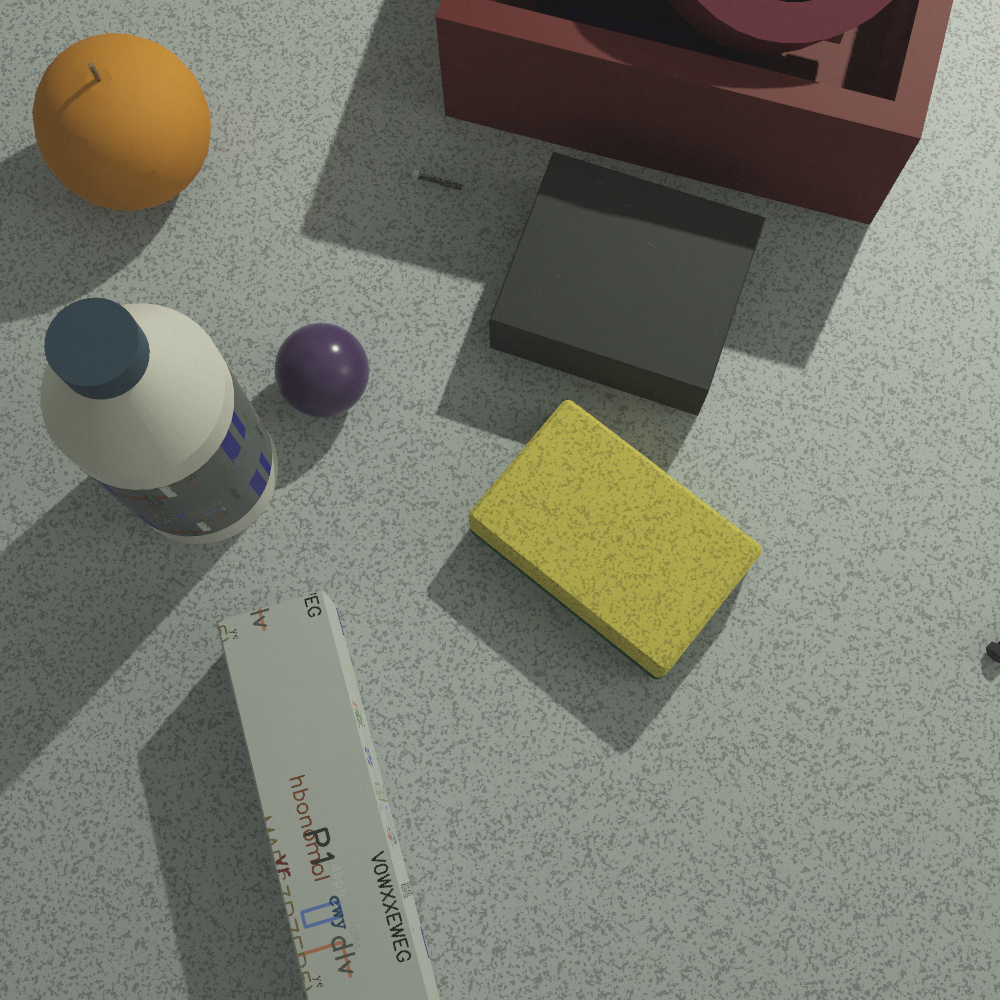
**depth of the sponge seen at column 613, row 538
Options: 52.0 cm | 111.4 cm**
52.0 cm

**what is distance of the bolt seen at column 436, row 180 to the camera
Options: 58.5 cm | 22.4 cm | 36.2 cm**
58.5 cm

**the depth at pixel column 387, row 175?
Options: 38.0 cm | 91.7 cm | 59.0 cm**
59.0 cm

**Please compare the ball seen at column 321, row 370 and the bottle seen at column 156, row 418 and say which is nearer to the camera.
Options: the ball | the bottle**
the bottle

**How far apart are the sponge seen at column 613, row 538 and pixel column 58, row 325 in real space, point to point?
Options: 22.7 cm | 34.6 cm**
22.7 cm

**Length of the straight line joining the bolt seen at column 436, row 180 and the bottle seen at column 156, row 418?
Options: 11.3 cm | 21.1 cm**
21.1 cm

**Checking: how far is pixel column 294, row 808 from pixel column 979, row 384?
Options: 21.0 cm | 34.0 cm | 54.8 cm | 88.5 cm**
34.0 cm

**Compare pixel column 531, row 2 with pixel column 294, row 808: which one is closer to the camera?
Options: pixel column 531, row 2 | pixel column 294, row 808**
pixel column 294, row 808

